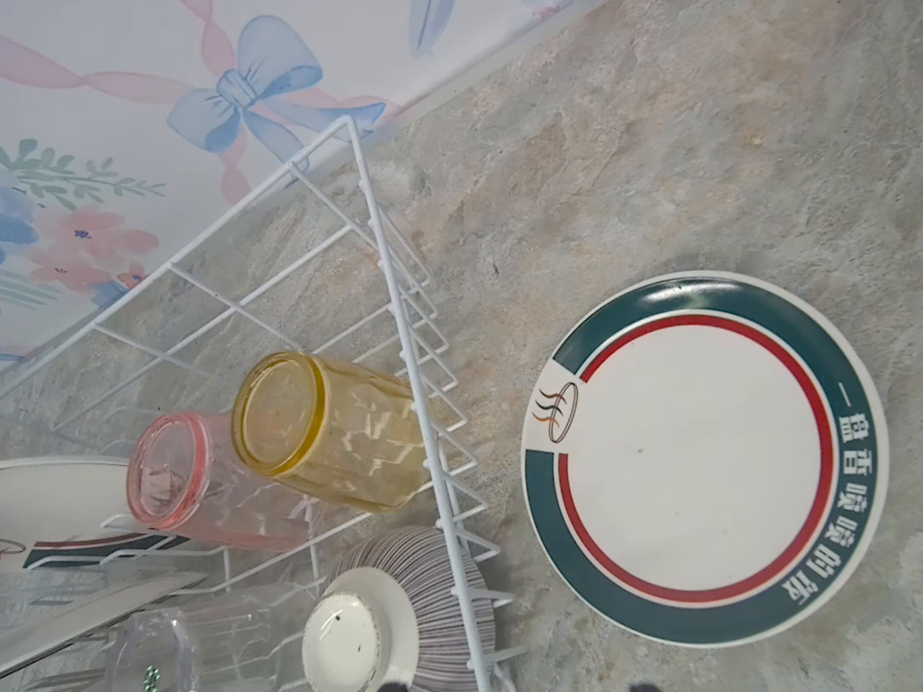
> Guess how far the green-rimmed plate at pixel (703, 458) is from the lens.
Around 11.4 inches.
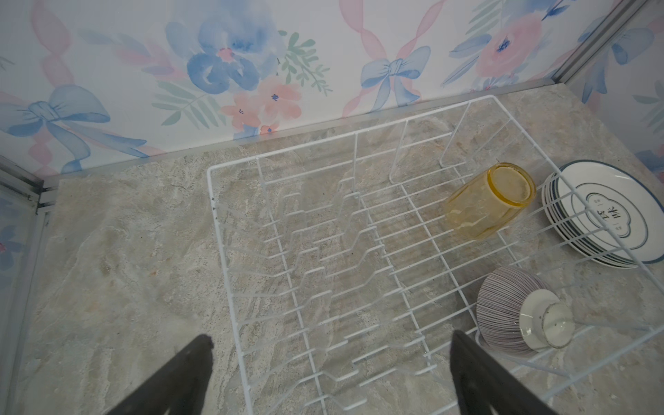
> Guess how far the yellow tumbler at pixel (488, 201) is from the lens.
Around 12.1 inches.
